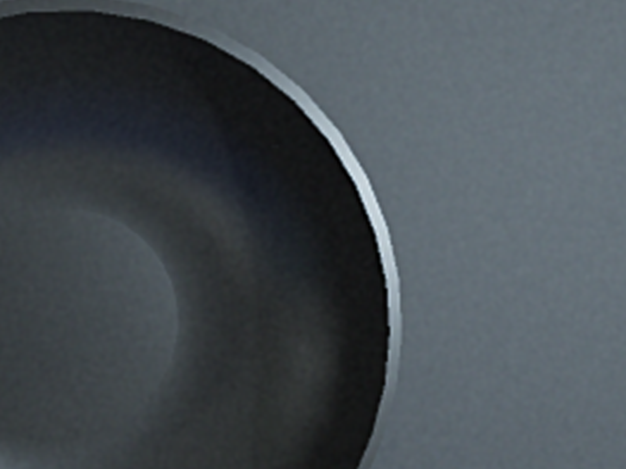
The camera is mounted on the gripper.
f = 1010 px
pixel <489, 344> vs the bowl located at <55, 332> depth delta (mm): 54
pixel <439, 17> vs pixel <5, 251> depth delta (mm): 47
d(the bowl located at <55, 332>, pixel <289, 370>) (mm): 57
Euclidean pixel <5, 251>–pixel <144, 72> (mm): 52
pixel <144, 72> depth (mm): 224
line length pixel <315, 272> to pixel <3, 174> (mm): 76
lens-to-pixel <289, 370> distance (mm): 249
